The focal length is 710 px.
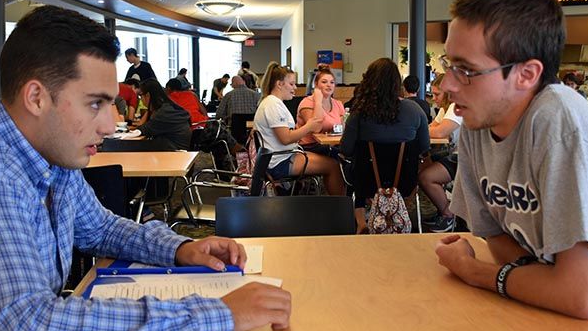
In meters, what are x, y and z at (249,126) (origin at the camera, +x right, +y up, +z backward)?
(-0.50, 0.44, -7.90)

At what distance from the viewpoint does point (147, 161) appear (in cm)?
419

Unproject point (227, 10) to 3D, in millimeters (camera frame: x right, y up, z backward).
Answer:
(-1010, 2352, -10718)

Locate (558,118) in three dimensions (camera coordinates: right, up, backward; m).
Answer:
(0.50, 0.09, -1.34)

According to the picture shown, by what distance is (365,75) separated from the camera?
4789 mm

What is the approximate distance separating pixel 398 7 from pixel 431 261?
43.1ft

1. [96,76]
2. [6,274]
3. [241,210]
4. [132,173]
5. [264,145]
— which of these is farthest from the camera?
[264,145]

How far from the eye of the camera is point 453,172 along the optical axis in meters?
5.41

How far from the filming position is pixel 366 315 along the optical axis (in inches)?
53.7

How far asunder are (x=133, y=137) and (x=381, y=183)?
2.54 metres

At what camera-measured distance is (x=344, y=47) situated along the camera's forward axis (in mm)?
14978

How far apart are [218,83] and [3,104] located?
12.9 meters

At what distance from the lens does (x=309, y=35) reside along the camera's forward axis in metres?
15.2

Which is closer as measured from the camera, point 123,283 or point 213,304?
point 213,304

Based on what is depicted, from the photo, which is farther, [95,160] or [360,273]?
[95,160]

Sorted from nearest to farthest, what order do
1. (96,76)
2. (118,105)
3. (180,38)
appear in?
(96,76), (118,105), (180,38)

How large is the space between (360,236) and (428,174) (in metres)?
3.47

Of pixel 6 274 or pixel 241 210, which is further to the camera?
pixel 241 210

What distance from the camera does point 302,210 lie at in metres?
2.54

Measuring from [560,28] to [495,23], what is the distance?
0.14 m

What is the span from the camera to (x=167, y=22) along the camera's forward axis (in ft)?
65.2

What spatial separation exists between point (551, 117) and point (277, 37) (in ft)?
88.2

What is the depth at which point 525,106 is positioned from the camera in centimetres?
147
